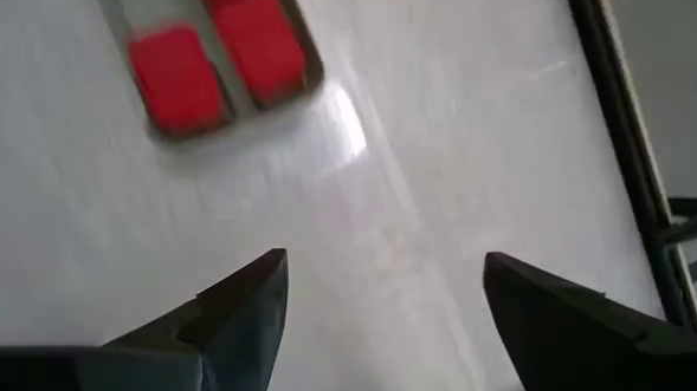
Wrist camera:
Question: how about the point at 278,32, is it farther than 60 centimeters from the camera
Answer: nope

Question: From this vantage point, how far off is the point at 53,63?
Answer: about 33.6 centimeters

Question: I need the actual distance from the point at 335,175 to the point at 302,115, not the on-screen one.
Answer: about 6.5 centimeters

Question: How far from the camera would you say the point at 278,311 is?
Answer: about 9.4 centimeters

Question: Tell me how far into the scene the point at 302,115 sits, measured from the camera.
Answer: about 36.8 centimeters

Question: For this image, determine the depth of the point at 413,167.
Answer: about 38.4 centimeters

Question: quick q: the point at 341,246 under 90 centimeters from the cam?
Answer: yep

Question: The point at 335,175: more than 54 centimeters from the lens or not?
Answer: nope

